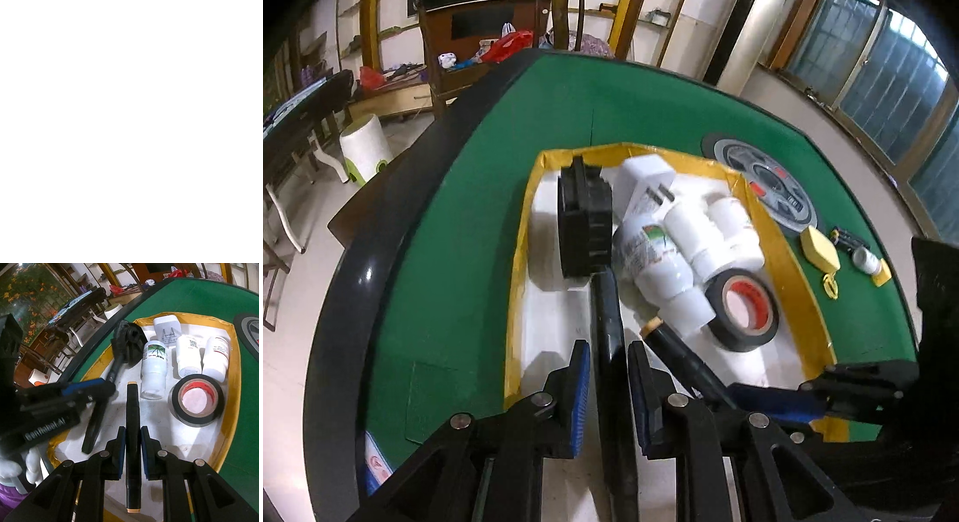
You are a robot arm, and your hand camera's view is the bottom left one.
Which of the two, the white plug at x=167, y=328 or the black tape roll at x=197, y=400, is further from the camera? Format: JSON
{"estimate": "white plug"}
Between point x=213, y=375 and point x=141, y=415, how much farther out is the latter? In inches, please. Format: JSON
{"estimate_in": 1.4}
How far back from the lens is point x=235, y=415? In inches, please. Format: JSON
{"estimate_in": 2.7}
